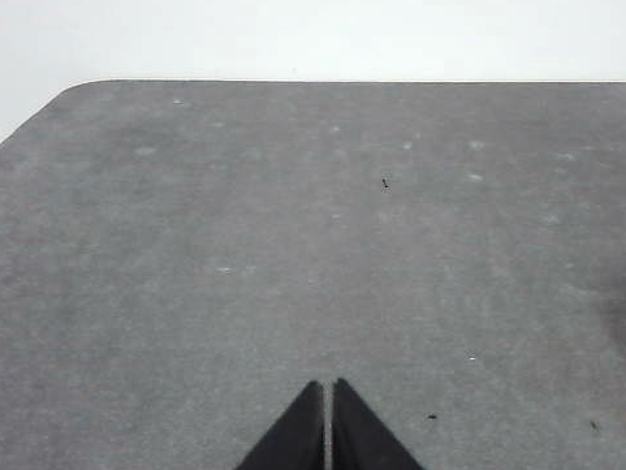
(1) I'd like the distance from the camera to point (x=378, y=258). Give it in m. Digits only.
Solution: 0.383
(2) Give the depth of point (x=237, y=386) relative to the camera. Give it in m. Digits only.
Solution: 0.286
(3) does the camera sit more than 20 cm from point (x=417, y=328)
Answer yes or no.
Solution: Yes.
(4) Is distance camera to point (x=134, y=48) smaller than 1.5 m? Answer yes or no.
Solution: Yes.
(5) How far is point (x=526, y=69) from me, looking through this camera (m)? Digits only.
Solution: 0.699
